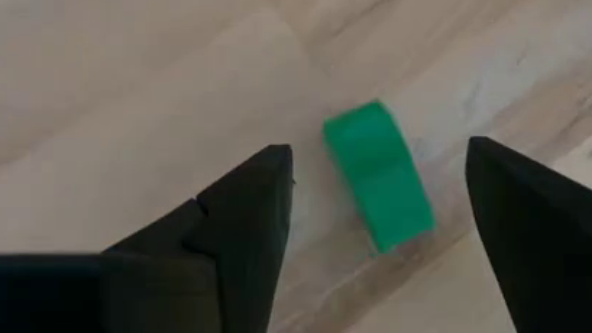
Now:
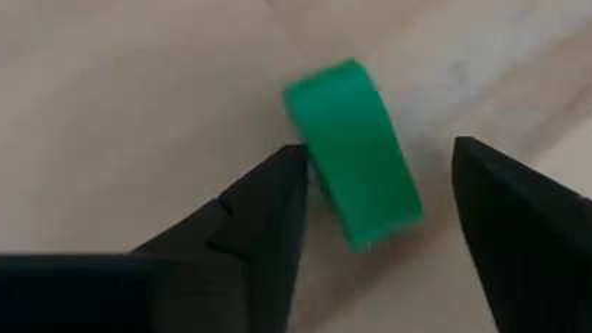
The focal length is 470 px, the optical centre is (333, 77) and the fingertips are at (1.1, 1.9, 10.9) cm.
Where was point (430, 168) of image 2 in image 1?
[444, 187]
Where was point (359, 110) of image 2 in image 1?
[382, 140]
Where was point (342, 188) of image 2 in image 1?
[371, 203]
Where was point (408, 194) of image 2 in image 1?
[424, 207]
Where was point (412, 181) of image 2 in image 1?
[427, 197]
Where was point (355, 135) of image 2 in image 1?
[379, 160]
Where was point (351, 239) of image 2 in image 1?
[378, 244]
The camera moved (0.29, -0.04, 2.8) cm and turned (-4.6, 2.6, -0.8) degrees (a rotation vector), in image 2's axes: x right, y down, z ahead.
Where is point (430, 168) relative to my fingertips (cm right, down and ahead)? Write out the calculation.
Match in image 1: (444, 187)
Lens distortion: small
With the camera's turn undone = (444, 187) rotated by (4.6, -2.6, 0.8) degrees = (419, 148)
Parallax in y = 148 - 168 = -20 px
Pixels from centre = 148 - 77 = 71 px
Depth = (focal length * move down - pixels from centre * move ahead) / parallax = (470 * (-0.04) - 71 * 2.8) / (-20) = (-18.8 - 198.8) / (-20) = -217.6 / (-20) = 10.9 cm
Right of the camera = (x - centre x) * depth / focal length = (430 - 333) * 10.9 / 470 = 2.2 cm
Down from the camera = (y - centre y) * depth / focal length = (168 - 77) * 10.9 / 470 = 2.1 cm
Offset = (right, down, depth) - fingertips = (2.2, 2.1, 10.9) - (1.1, 1.9, 10.9) = (1.1, 0.2, 0.0) cm
Is that point where the fingertips would close? yes
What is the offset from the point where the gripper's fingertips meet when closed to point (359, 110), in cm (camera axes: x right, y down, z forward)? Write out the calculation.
Match in image 1: (382, 140)
Lens distortion: small, but the point shifts too little to triangulate reliably
Estimated depth ~ 9.4 cm
Right of the camera = (x - centre x) * depth / focal length = (359 - 333) * 9.4 / 470 = 0.5 cm
Down from the camera = (y - centre y) * depth / focal length = (110 - 77) * 9.4 / 470 = 0.7 cm
Offset = (right, down, depth) - fingertips = (0.5, 0.7, 9.4) - (1.1, 1.9, 10.9) = (-0.6, -1.2, -1.5) cm
Is that point where the fingertips would close? maybe
